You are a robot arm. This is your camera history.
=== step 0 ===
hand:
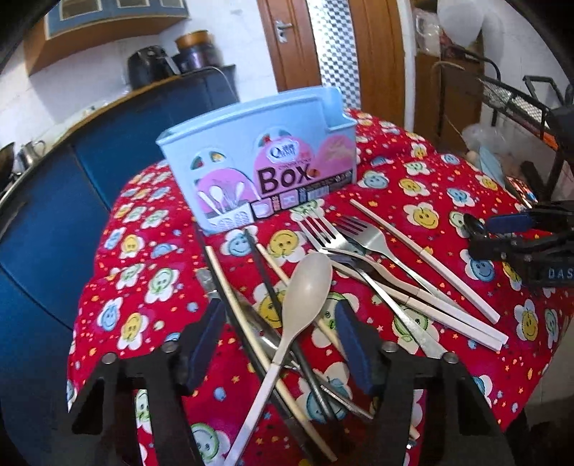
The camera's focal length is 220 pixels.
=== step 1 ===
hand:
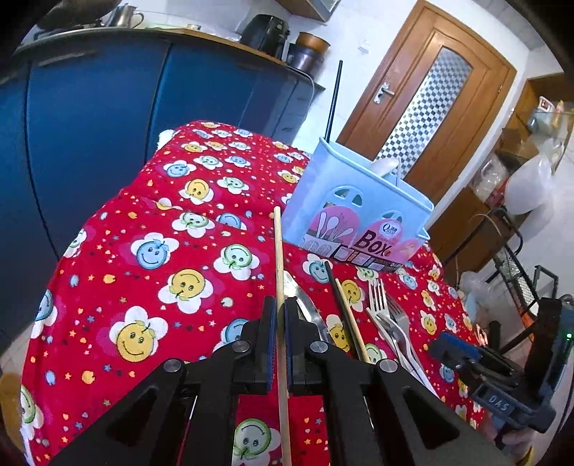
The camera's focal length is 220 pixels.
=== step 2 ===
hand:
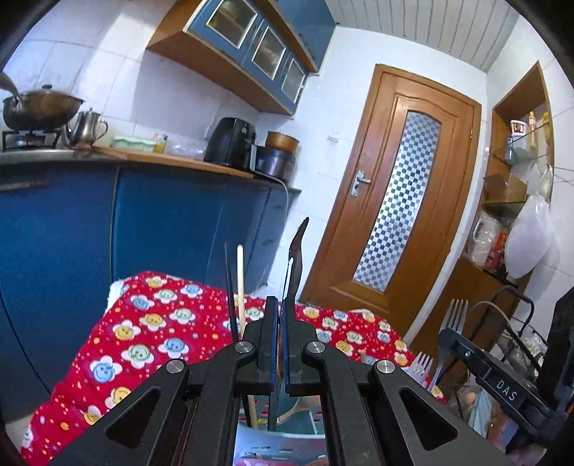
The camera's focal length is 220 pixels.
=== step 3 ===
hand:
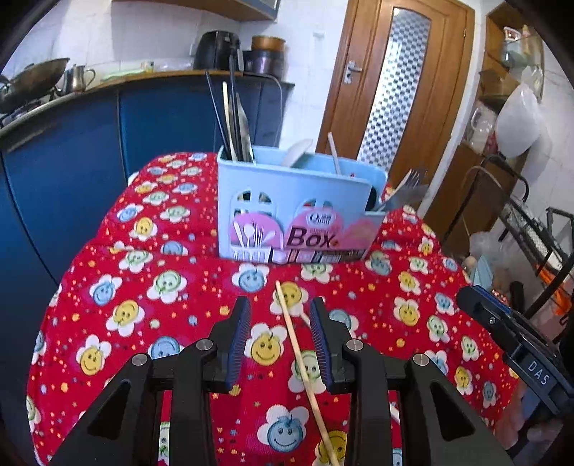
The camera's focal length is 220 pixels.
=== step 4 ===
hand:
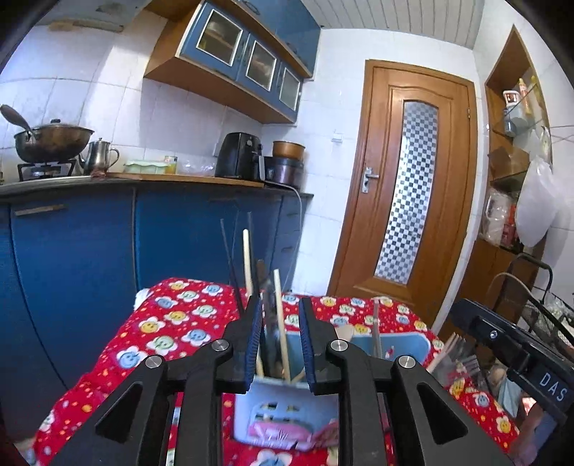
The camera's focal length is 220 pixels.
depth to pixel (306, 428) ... 0.134 m.
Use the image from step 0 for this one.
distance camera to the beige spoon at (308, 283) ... 0.145 m.
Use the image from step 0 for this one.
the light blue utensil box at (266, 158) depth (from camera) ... 0.181 m.
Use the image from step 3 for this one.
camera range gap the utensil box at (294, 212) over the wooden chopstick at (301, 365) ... 0.048 m.
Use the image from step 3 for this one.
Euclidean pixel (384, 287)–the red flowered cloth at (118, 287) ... 0.291 m.
